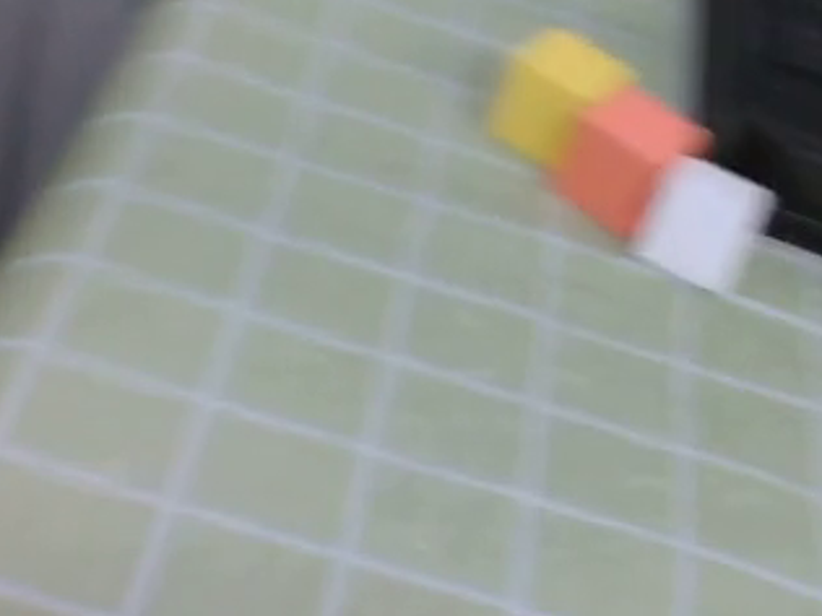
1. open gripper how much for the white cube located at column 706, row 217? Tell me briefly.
Around 38 mm, I'd say.
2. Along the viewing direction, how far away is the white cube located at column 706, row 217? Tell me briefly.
Estimated at 537 mm.
